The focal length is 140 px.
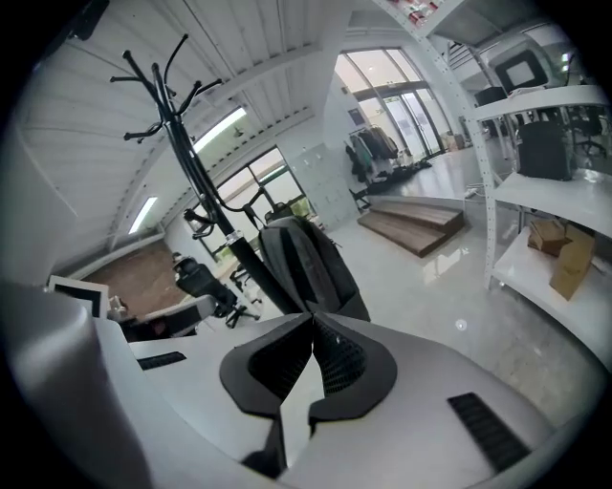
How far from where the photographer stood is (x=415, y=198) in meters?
1.750

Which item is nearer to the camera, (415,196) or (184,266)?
(184,266)

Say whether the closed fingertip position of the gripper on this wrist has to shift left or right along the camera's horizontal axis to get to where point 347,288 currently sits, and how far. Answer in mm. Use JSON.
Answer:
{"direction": "right", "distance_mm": 95}

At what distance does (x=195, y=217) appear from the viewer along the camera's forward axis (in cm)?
20.0

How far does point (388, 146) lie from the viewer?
266.7 cm

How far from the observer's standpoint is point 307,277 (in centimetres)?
31.4

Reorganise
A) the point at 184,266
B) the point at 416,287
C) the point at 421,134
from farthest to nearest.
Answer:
the point at 421,134, the point at 184,266, the point at 416,287

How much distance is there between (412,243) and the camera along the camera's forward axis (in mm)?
1302

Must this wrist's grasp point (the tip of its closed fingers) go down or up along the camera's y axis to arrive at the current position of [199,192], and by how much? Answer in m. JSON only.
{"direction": "up", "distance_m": 0.171}

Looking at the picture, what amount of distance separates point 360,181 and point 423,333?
11.176 ft

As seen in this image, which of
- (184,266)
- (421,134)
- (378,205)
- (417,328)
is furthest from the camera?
(421,134)

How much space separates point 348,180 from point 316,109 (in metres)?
1.924

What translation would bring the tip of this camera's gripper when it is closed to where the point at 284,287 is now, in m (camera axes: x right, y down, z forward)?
(-0.071, 0.068, 0.268)

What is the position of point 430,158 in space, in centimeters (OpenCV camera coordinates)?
(369.0, -267.8, 337.2)

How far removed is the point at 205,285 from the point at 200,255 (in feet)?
10.854

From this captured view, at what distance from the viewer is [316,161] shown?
2.839 meters

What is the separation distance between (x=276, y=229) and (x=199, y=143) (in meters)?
2.433

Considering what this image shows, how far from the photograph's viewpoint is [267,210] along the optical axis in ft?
12.298

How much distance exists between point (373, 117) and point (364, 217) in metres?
3.023

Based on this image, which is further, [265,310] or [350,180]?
[350,180]

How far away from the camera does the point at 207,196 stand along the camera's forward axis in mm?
280

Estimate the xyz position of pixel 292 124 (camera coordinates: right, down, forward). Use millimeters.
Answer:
(-505, -2834, 2848)

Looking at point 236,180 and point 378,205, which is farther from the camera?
point 236,180

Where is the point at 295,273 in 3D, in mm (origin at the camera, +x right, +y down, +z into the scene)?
(-40, 70, 324)

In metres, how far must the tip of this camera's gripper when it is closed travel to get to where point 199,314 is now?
0.127

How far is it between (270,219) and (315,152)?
1.755 m

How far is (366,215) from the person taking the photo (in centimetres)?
274.0
